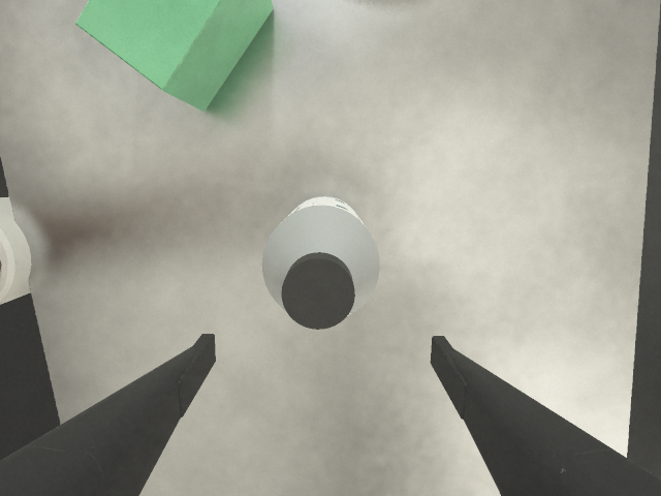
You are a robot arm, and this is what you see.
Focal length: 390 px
[INFO] lens-to-bottle distance: 156 mm
[INFO] the box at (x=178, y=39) gripper-relative location: Left 83 mm, then up 139 mm, then forward 104 mm
[INFO] finger-to-point at (x=72, y=225) gap: 275 mm
[INFO] TCP correction for the bottle: Left 1 mm, then up 24 mm
